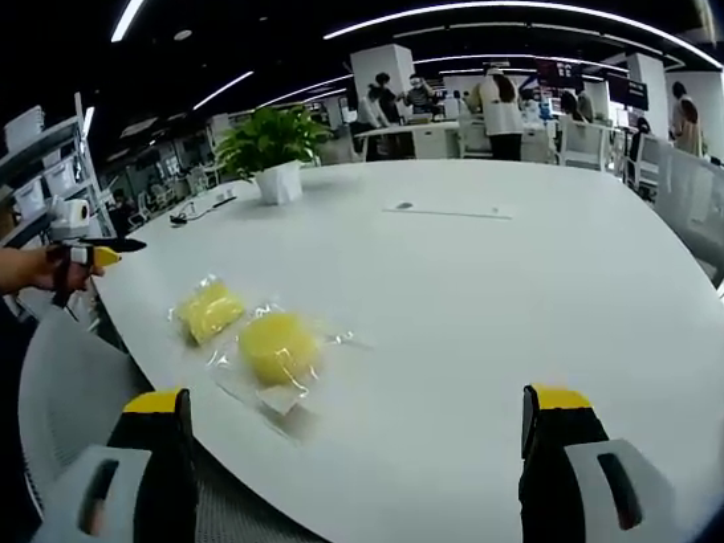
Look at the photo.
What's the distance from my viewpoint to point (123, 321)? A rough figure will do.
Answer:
Depth: 0.42m.
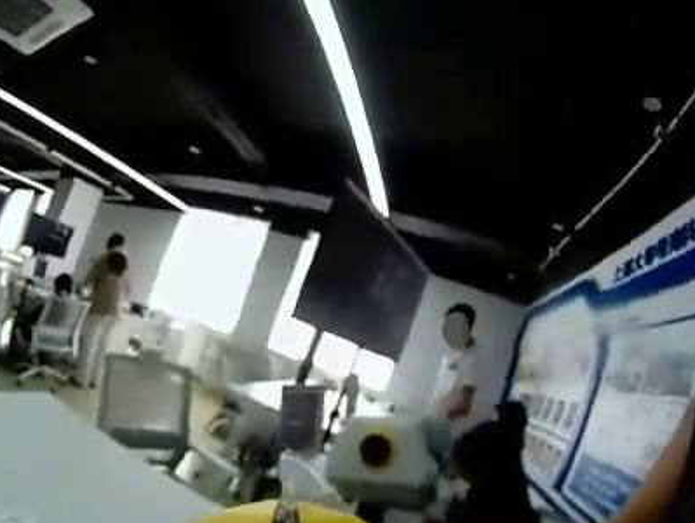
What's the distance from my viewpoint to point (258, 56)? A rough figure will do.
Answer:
Depth: 2.24m.
